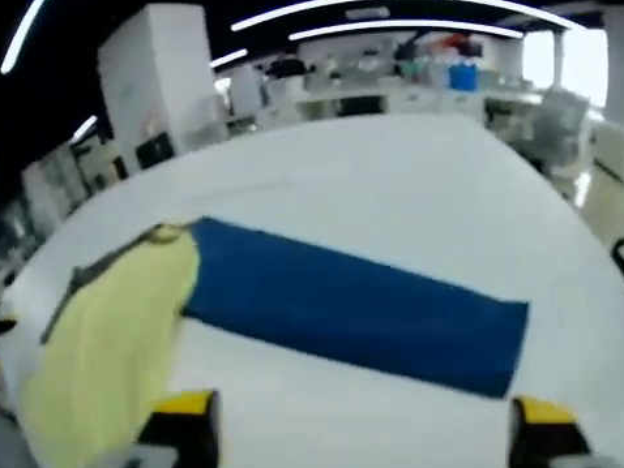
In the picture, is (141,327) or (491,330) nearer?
(491,330)

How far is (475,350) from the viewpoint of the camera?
0.151m

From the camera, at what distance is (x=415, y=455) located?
10.7 cm

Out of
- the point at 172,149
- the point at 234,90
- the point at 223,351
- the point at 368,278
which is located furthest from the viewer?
the point at 172,149

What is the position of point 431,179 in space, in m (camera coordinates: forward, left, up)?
(0.392, -0.182, 0.090)

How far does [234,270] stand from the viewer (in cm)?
29.5

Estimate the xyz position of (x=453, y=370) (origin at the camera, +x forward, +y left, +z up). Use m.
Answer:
(0.144, -0.090, -0.089)

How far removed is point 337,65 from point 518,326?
6485 millimetres

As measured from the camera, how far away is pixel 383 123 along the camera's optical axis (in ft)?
2.612

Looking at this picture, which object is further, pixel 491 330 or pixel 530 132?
pixel 530 132

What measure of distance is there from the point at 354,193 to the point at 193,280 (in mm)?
249

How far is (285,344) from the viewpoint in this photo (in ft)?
0.655

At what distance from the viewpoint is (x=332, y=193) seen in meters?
0.411

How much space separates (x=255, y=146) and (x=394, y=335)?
803 mm

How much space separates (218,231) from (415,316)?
0.981ft

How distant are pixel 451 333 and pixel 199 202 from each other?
51.5 centimetres

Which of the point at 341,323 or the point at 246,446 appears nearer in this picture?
the point at 246,446

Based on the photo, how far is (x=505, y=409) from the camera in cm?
10.9

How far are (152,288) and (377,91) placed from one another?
2.310 meters

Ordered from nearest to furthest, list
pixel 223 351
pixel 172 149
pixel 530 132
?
1. pixel 223 351
2. pixel 530 132
3. pixel 172 149

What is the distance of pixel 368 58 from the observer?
17.133 ft

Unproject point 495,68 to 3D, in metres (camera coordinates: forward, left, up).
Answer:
(4.439, -3.925, 4.095)

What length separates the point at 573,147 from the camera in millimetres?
1256
